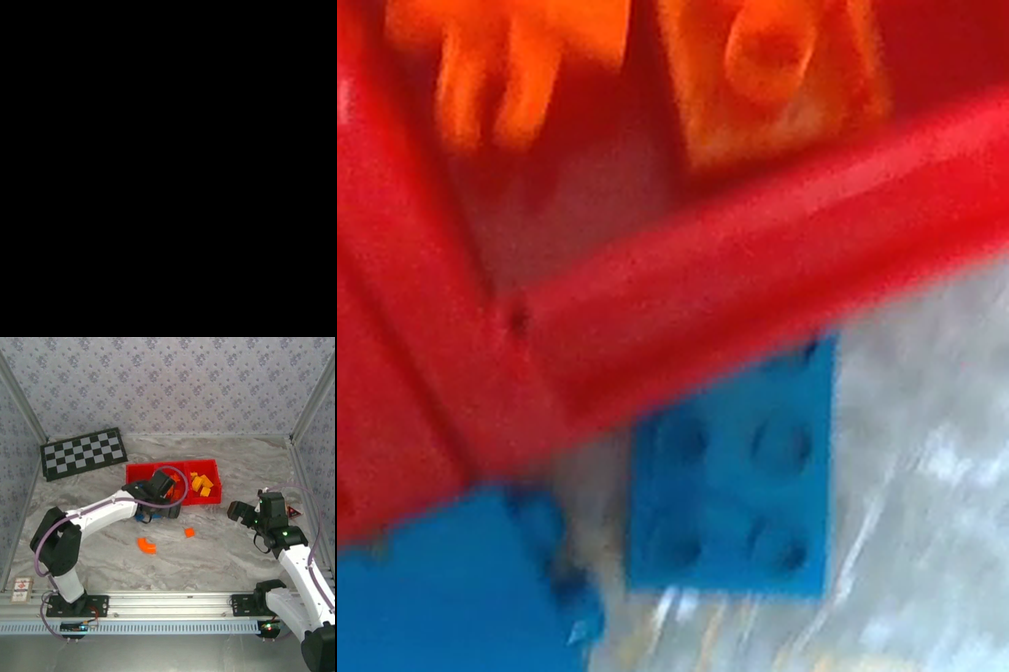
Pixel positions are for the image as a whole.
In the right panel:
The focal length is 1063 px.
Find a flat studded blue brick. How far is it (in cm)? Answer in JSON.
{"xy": [732, 465], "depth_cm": 16.5}
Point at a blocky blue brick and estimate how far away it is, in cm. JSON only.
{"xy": [429, 627], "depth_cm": 15.1}
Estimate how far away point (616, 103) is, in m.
0.184
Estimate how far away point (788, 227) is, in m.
0.141
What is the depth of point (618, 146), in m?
0.184
